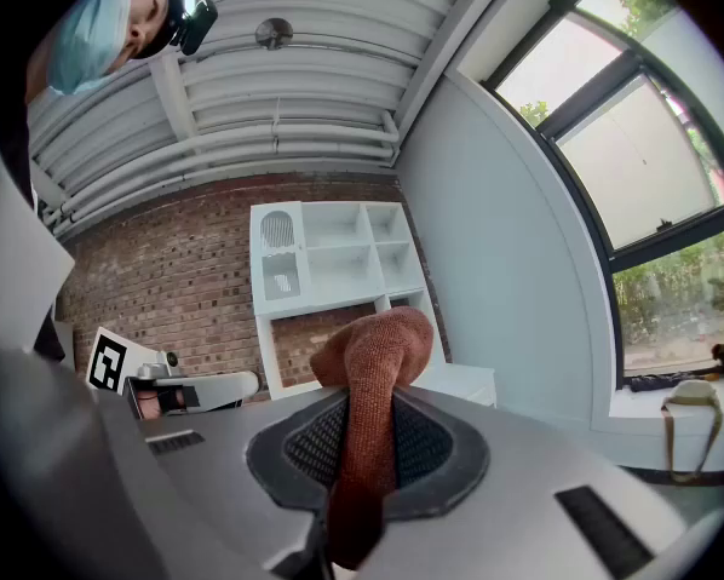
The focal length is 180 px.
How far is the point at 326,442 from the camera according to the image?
0.071 m

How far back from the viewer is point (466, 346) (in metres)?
1.230

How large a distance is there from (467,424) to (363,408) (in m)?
0.051

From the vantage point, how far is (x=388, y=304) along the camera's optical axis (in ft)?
3.459

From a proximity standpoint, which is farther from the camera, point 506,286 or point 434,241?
point 434,241

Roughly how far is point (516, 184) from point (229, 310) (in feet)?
6.186

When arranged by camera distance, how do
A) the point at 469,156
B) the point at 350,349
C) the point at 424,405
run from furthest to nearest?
the point at 469,156 → the point at 350,349 → the point at 424,405

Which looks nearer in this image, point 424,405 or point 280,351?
point 424,405

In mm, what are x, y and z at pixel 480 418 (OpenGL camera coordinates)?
(48, -53, -57)

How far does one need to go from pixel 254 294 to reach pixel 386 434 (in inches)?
37.84

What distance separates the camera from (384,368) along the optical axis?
9.5 cm

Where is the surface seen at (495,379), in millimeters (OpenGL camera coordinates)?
(901, -609, -982)

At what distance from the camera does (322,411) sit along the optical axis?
0.072 m

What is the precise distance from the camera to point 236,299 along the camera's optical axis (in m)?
1.116

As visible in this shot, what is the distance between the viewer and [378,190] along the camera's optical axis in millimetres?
1680

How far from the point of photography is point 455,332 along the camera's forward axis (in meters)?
1.338

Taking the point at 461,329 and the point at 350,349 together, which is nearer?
the point at 350,349

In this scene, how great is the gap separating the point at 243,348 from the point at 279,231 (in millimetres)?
768

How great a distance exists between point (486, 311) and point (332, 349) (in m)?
1.242

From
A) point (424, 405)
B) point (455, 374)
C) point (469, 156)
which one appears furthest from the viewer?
point (469, 156)

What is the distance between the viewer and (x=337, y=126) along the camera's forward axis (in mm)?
1154

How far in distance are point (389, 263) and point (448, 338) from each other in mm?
811

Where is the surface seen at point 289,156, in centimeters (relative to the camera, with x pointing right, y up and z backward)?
(-62.1, 112.8, -131.2)
